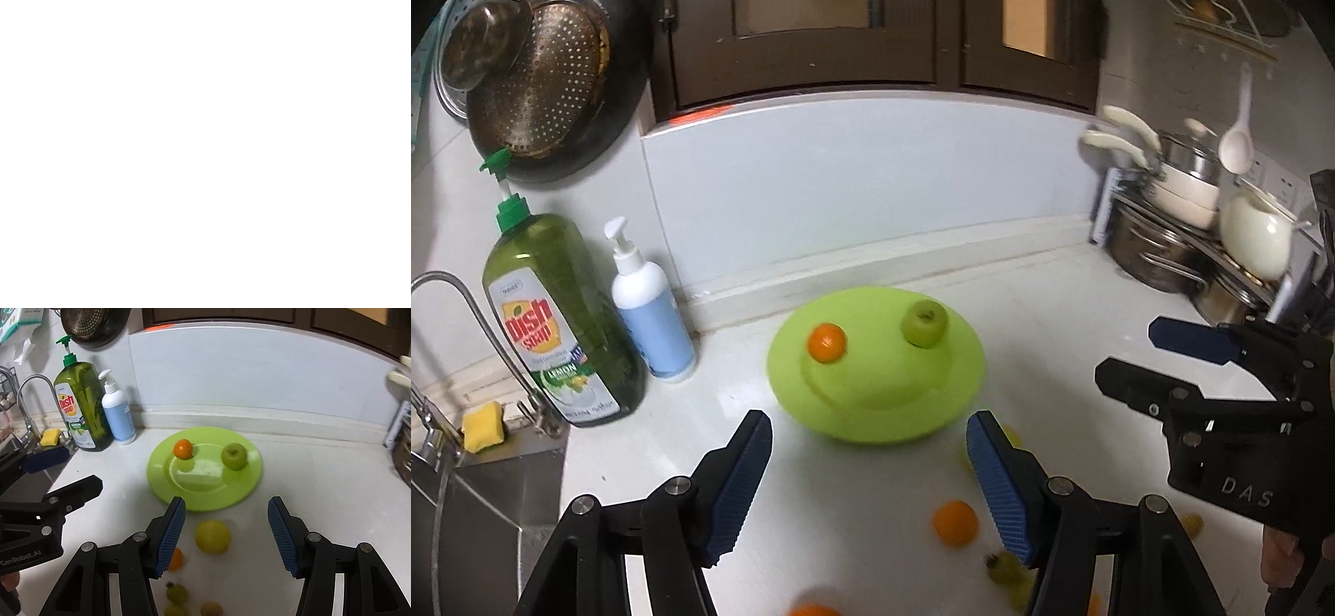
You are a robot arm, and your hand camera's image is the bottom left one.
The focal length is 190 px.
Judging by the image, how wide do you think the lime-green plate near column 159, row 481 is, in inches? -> roughly 8.8in
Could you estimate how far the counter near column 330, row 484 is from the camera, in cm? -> roughly 33.8cm
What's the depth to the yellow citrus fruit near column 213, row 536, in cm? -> roughly 22.1cm
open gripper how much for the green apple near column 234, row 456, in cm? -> roughly 4.8cm
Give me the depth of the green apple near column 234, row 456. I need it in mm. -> roughly 333mm
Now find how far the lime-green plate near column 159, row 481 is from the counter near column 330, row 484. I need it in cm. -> roughly 33.4cm
